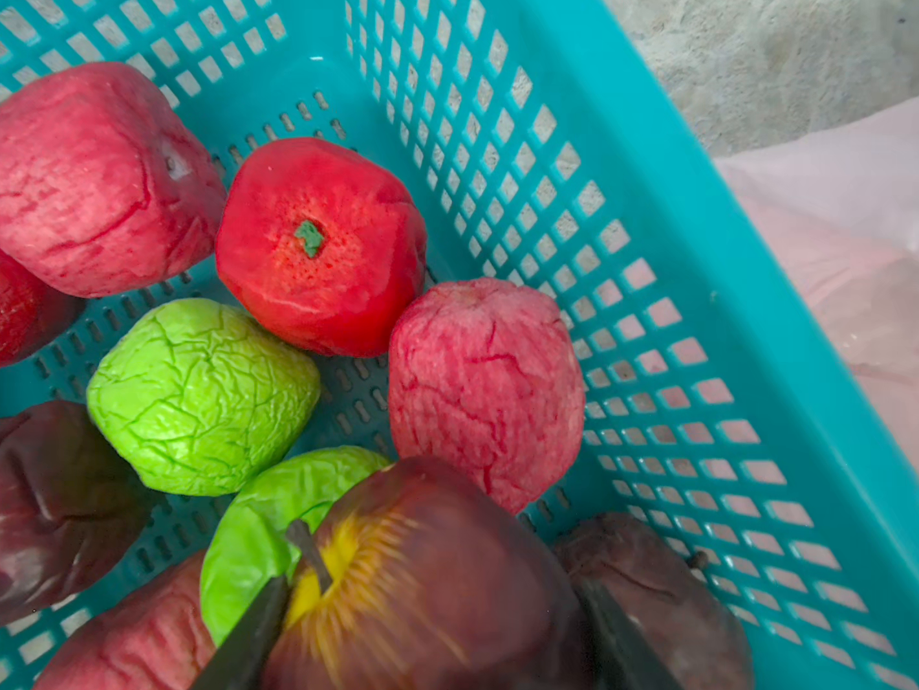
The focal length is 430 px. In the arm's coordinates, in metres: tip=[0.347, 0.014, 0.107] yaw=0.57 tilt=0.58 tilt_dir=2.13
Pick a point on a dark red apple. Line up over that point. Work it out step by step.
Dark red apple: at (436, 646)
Going straight down, the gripper lands at: (455, 604)
Offset right in the image ≈ -0.004 m
Offset up in the image ≈ 0.007 m, after correcting for the viewing angle (in raw pixels, the point is below the landing spot)
Image right, in the arm's axes = (cos(yaw), sin(yaw)) = (cos(0.57), sin(0.57)) = (0.842, 0.540)
Image up, in the arm's axes = (-sin(yaw), cos(yaw)) = (-0.540, 0.842)
Move = offset right × image right + offset up × image up = -0.004 × (0.842, 0.540) + 0.007 × (-0.540, 0.842) = (-0.007, 0.004) m
Goal = tip + move = (0.347, 0.014) + (-0.007, 0.004) = (0.340, 0.018) m
Length of the move = √((-0.007)² + 0.004²) = 0.008 m
Lined up before the move (within 0.02 m)? 0.008 < 0.02, so yes
